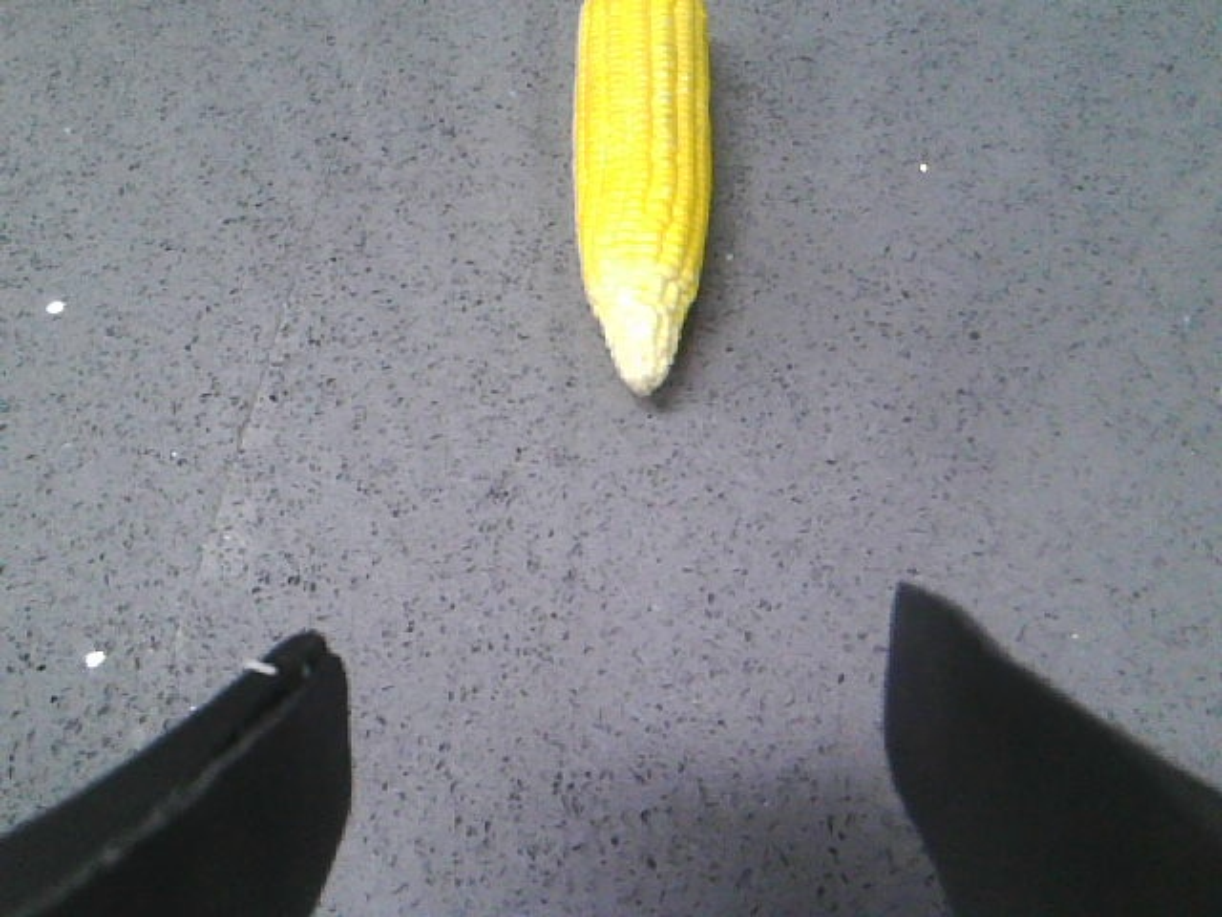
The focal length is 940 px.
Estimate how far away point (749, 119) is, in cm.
37.8
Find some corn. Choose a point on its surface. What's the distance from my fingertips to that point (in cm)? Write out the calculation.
Where the fingertips would meet: at (629, 694), depth ~ 11.7 cm
Corn: at (642, 138), depth ~ 30.9 cm
Ahead = object depth - fingertip depth = 30.9 - 11.7 = 19.2 cm
Right of the fingertips ~ 0.9 cm
Down from the fingertips ~ -13.0 cm
Total distance = sqrt(ahead**2 + right**2 + down**2) = sqrt(19.2**2 + 0.9**2 + (-13.0)**2) = 23.2 cm
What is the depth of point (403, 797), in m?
0.245
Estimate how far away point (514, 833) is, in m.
0.240
